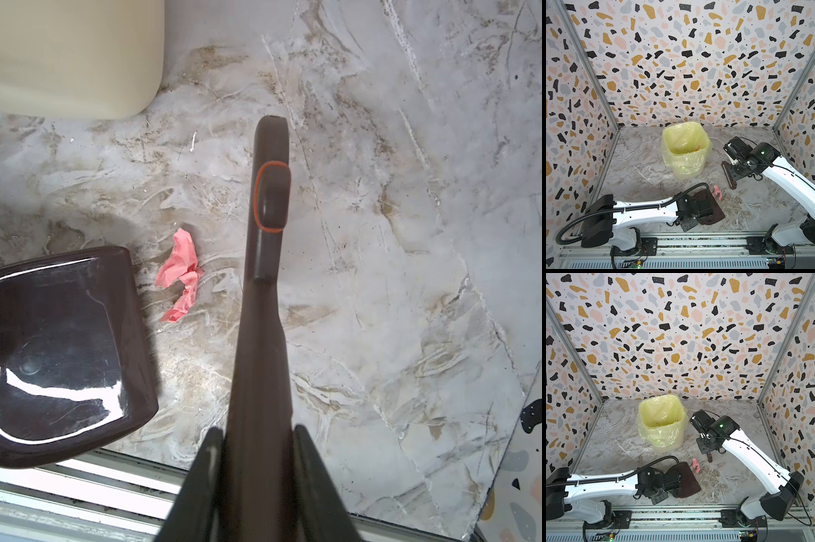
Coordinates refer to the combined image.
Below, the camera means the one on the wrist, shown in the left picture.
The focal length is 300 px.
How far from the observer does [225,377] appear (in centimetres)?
32.6

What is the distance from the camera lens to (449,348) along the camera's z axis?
0.38m

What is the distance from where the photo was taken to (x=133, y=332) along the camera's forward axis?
0.28 metres

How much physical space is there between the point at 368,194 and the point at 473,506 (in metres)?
0.40

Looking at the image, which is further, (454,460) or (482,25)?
(454,460)

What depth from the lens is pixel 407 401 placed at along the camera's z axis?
1.222 ft

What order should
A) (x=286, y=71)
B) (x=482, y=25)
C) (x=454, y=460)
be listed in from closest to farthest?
(x=286, y=71), (x=482, y=25), (x=454, y=460)

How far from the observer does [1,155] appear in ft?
0.86

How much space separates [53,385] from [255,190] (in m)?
0.24

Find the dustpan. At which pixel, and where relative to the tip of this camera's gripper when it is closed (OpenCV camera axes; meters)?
[41, 356], offset (-0.183, 0.016, 0.146)

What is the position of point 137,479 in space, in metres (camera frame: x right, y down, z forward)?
(-0.143, 0.209, 0.320)

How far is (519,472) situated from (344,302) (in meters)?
0.37

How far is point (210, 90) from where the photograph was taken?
11.50 inches

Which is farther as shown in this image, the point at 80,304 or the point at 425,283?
the point at 425,283

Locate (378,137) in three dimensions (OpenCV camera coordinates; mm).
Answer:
(115, -134, 331)

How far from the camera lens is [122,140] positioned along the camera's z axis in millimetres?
281

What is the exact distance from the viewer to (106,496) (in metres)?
0.31

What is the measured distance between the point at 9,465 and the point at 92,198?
22.1 cm

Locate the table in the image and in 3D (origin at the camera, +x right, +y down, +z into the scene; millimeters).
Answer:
[416, 211], at (162, -62, 348)
